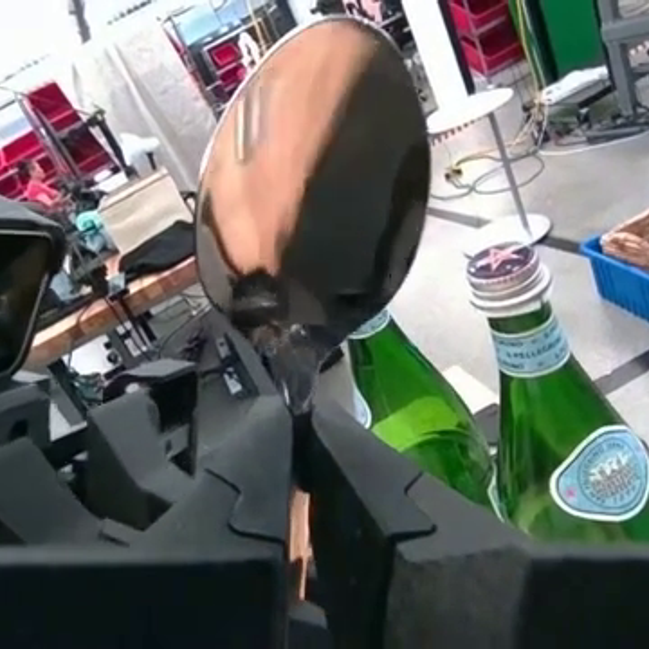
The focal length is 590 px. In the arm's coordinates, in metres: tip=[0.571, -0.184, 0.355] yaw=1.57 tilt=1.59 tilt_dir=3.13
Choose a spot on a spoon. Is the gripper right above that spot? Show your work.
Spoon: at (310, 181)
Where the gripper would land: (298, 421)
Error right in the image ~ 0.021 m
Error up in the image ~ 0.008 m
Image right, in the arm's axes = (cos(yaw), sin(yaw)) = (cos(1.57), sin(1.57)) = (0.001, 1.000)
Image up, in the arm's axes = (-sin(yaw), cos(yaw)) = (-1.000, 0.001)
Move = error right * image right + error up * image up = 0.021 * (0.001, 1.000) + 0.008 * (-1.000, 0.001) = (-0.008, 0.021) m
Goal = tip + move = (0.571, -0.184) + (-0.008, 0.021) = (0.563, -0.163) m
Distance to move = sqrt((-0.008)**2 + 0.021**2) = 0.022 m
Lined up (within 0.02 m)? 0.022 >= 0.02, so no
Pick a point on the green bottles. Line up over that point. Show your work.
Green bottles: at (563, 442)
Where the gripper would land: (298, 421)
Error right in the image ~ 0.082 m
Error up in the image ~ 0.127 m (measured in the arm's xy plane; from this camera angle, the point appears below the landing spot)
Image right, in the arm's axes = (cos(yaw), sin(yaw)) = (cos(1.57), sin(1.57)) = (0.001, 1.000)
Image up, in the arm's axes = (-sin(yaw), cos(yaw)) = (-1.000, 0.001)
Move = error right * image right + error up * image up = 0.082 * (0.001, 1.000) + 0.127 * (-1.000, 0.001) = (-0.127, 0.082) m
Goal = tip + move = (0.571, -0.184) + (-0.127, 0.082) = (0.444, -0.102) m
Distance to move = sqrt((-0.127)**2 + 0.082**2) = 0.151 m
Lined up before the move (within 0.02 m)? 0.151 >= 0.02, so no
